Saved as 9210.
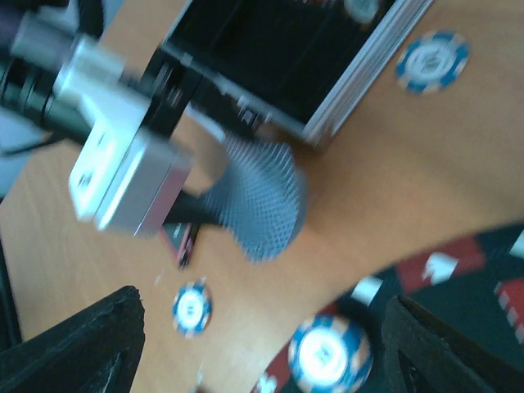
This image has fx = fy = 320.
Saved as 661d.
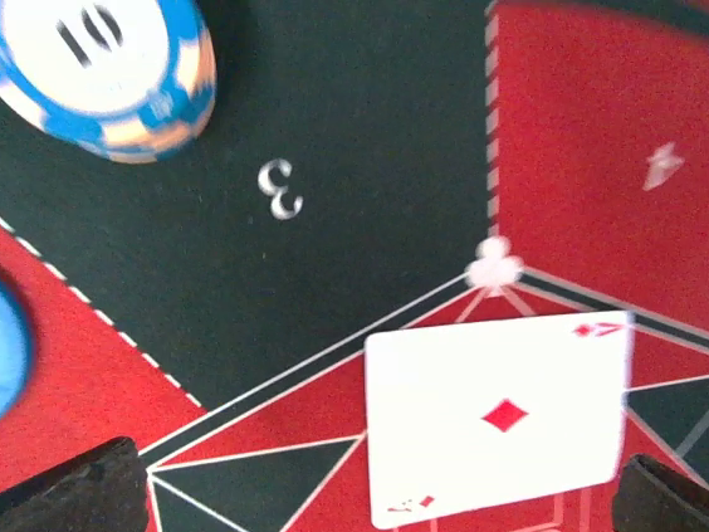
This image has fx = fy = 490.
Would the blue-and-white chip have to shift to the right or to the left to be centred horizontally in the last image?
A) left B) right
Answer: B
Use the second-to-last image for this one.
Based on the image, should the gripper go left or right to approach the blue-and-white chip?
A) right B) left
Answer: A
